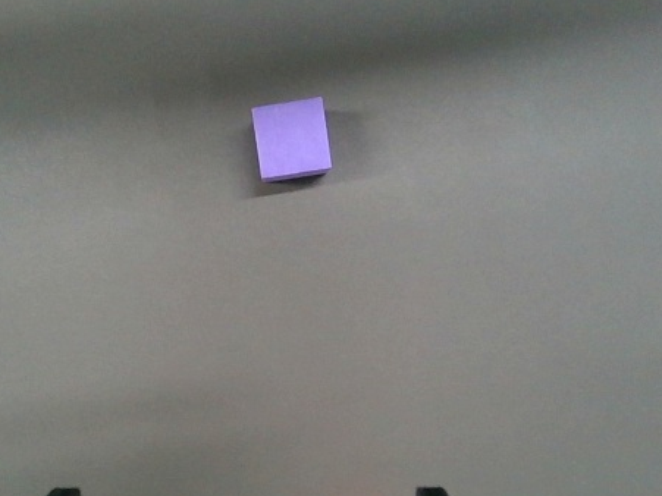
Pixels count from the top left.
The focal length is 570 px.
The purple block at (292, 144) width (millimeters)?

58

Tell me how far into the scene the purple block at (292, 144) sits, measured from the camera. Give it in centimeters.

48.1

